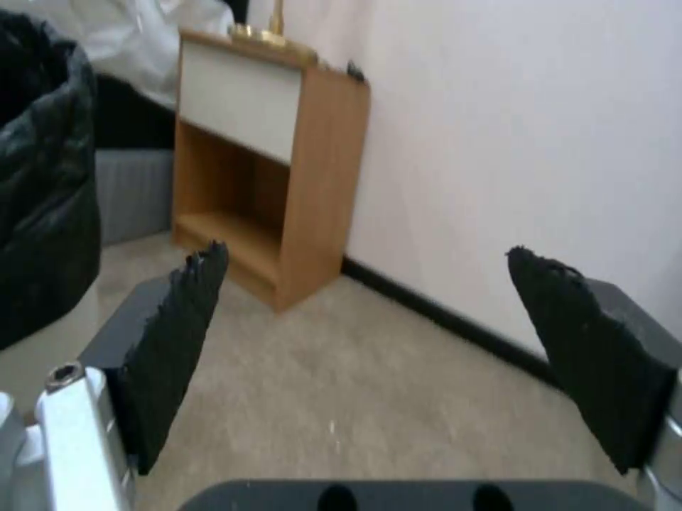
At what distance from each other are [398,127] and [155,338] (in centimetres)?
94.9

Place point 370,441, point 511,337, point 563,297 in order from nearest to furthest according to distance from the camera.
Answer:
point 563,297
point 370,441
point 511,337

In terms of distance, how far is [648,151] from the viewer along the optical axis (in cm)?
70.3

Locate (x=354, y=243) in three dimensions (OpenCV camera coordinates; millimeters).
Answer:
(42, -33, 1083)

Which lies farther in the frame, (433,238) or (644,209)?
(433,238)

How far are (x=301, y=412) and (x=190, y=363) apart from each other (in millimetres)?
548

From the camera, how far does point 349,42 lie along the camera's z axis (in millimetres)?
992

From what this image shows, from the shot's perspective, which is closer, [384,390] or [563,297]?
[563,297]

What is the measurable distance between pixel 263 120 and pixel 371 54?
0.379m

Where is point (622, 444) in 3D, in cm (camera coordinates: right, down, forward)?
(6.8, 3.4, 8.3)

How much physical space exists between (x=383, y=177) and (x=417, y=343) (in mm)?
366

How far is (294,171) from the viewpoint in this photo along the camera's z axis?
2.497 feet

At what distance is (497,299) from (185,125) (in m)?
0.897

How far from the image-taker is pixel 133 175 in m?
0.914

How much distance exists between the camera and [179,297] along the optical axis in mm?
89

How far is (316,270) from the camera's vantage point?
95.2cm

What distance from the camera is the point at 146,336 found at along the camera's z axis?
7.5cm

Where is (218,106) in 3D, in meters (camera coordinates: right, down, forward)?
(-0.296, -0.275, 0.829)

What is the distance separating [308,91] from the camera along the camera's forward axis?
0.734m

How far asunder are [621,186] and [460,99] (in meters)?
0.378

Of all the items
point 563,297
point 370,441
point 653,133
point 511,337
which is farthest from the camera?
point 511,337

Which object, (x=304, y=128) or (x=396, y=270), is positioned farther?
(x=396, y=270)

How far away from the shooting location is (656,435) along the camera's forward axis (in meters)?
0.077
